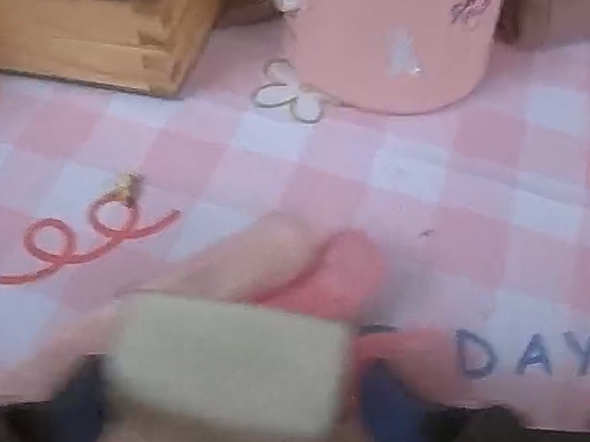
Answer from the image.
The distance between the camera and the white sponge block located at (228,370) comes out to 13.7 centimeters.
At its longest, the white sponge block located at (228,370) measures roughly 4.9 centimeters.
